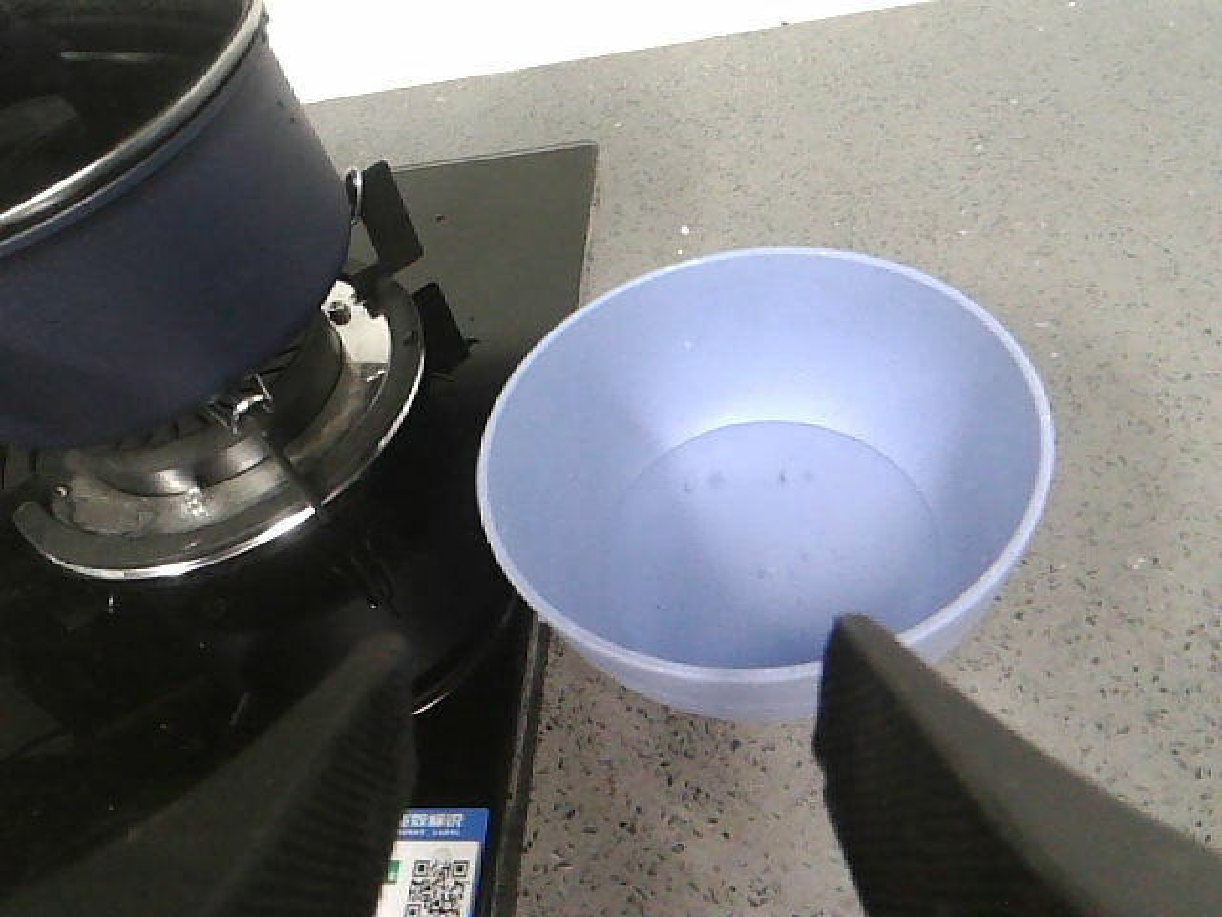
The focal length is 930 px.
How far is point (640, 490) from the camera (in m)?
0.32
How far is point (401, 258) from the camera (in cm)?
42.8
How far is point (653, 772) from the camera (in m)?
0.27
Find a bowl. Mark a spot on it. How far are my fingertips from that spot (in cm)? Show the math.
Where the fingertips would meet: at (624, 692), depth ≈ 11.7 cm
Bowl: at (766, 444), depth ≈ 32.6 cm
Ahead = object depth − fingertip depth = 32.6 − 11.7 = 20.9 cm
Right of the fingertips ≈ 5.1 cm
Down from the fingertips ≈ -3.0 cm
Distance = √(ahead² + right² + down²) = √(20.9² + 5.1² + (-3.0)²) = 21.7 cm
